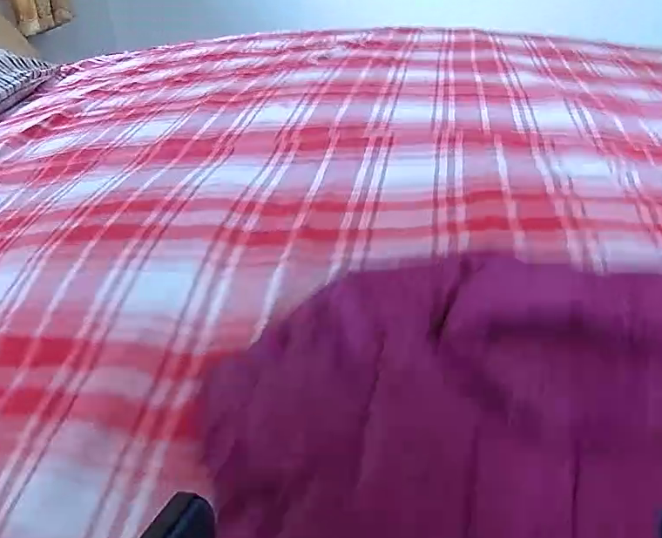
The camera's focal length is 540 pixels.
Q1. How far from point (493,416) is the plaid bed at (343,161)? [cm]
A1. 31.6 centimetres

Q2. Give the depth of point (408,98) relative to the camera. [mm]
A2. 619 millimetres

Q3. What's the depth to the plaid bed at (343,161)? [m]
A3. 0.474 metres

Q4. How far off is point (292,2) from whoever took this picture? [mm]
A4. 1799 millimetres

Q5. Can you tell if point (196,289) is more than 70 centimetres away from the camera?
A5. Nope

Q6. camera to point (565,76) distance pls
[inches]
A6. 28.3 inches

